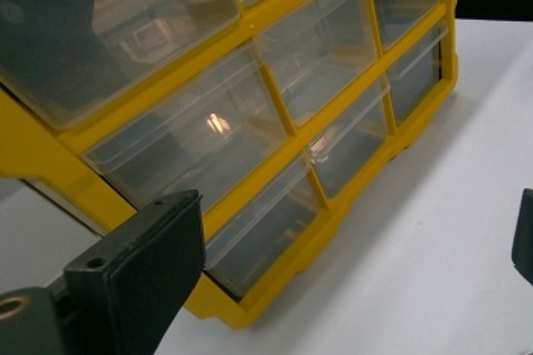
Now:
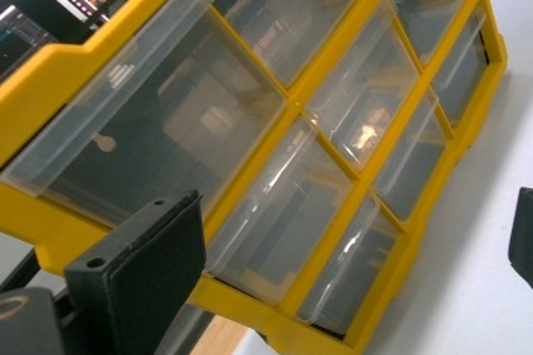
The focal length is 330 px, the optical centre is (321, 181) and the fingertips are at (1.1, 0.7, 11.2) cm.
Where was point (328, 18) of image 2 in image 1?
out of view
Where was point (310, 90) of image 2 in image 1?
[269, 19]
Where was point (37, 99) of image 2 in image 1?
out of view
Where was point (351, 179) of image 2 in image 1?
[287, 132]
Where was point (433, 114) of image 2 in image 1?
[381, 101]
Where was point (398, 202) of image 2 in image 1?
[328, 180]
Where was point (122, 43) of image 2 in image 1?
out of view
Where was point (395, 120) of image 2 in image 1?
[345, 91]
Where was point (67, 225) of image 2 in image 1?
out of view
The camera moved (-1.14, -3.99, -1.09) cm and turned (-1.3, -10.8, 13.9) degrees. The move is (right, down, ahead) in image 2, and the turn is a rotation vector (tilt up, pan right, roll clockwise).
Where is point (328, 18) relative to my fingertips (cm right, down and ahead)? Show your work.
Same point in image 1: out of view, so can't triangulate
Depth ~ 22.7 cm
Right of the camera = (x - centre x) * depth / focal length = (328 - 321) * 22.7 / 330 = 0.5 cm
Down from the camera = (y - centre y) * depth / focal length = (18 - 181) * 22.7 / 330 = -11.2 cm
From the fingertips = (right, down, depth) - fingertips = (0.5, -11.2, 22.7) - (1.1, 0.7, 11.2) = (-0.6, -11.9, 11.5) cm
Would closing now pinch that exact spot? no
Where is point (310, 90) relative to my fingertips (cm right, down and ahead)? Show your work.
Same point in image 1: (269, 19)
Lens distortion: small
Without the rotation = (269, 19) rotated by (1.3, 10.8, -13.9) degrees = (293, 23)
Shift in y = 23 - 90 = -67 px
Pixels from centre = 23 - 181 = -158 px
Depth = (focal length * move down - pixels from centre * move ahead) / shift = (330 * (-3.99) - (-158) * (-1.09)) / (-67) = (-1316.7 - 172.22) / (-67) = -1488.92 / (-67) = 22.2 cm
Right of the camera = (x - centre x) * depth / focal length = (310 - 321) * 22.2 / 330 = -0.7 cm
Down from the camera = (y - centre y) * depth / focal length = (90 - 181) * 22.2 / 330 = -6.1 cm
From the fingertips = (right, down, depth) - fingertips = (-0.7, -6.1, 22.2) - (1.1, 0.7, 11.2) = (-1.8, -6.8, 11.0) cm
Would closing now pinch that exact spot? no
